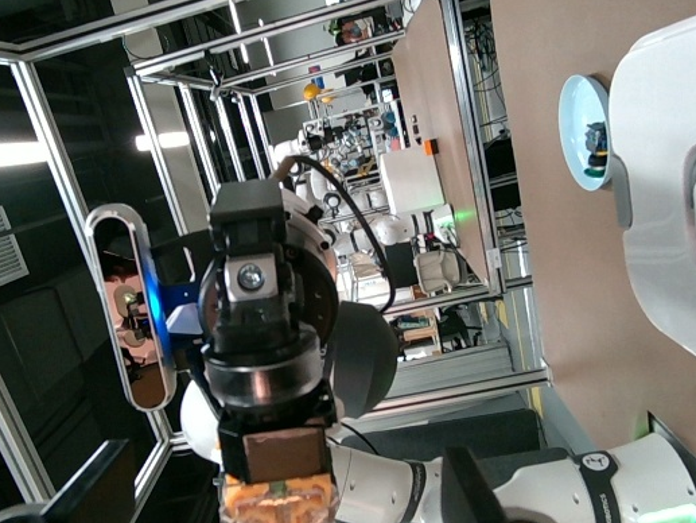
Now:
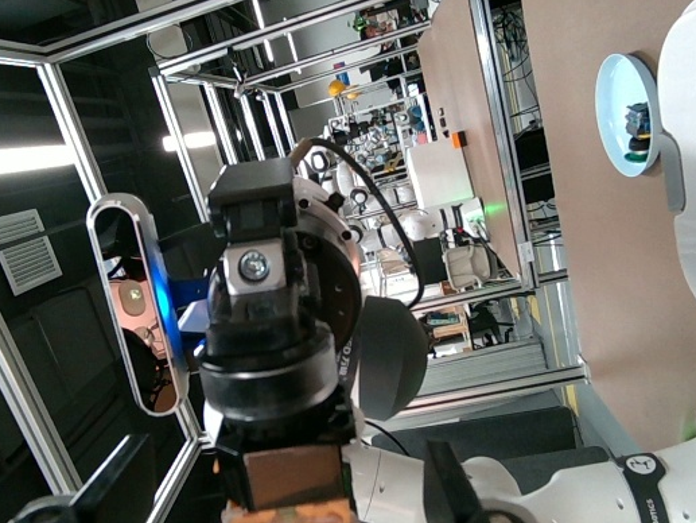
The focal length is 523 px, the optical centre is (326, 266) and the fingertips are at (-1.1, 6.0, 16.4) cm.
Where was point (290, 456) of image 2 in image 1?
[282, 437]
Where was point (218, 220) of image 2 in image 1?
[218, 236]
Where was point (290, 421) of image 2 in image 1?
[282, 407]
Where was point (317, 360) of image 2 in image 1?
[305, 357]
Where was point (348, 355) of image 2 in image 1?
[323, 356]
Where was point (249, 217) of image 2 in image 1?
[246, 234]
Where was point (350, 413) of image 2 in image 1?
[332, 402]
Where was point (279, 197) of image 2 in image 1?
[271, 217]
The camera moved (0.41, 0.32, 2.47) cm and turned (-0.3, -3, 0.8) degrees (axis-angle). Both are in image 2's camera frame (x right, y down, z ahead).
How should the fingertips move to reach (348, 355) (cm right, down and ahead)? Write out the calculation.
In image 1: (323, 356)
Lens distortion: small
Corrected for the turn = (323, 356) rotated by (0.3, 3, -0.8) degrees = (352, 353)
Disparity in x = 352 - 348 = 4 px, too small to triangulate
Estimated depth ≈ 41.3 cm
Right of the camera = (x - centre x) · depth / focal length = (348 - 326) · 41.3 / 523 = 1.7 cm
Down from the camera = (y - centre y) · depth / focal length = (355 - 266) · 41.3 / 523 = 7.0 cm
From the fingertips = (right, down, depth) - fingertips = (1.7, 7.0, 41.3) - (-1.1, 6.0, 16.4) = (2.8, 1.0, 24.9) cm
Between the fingers? no
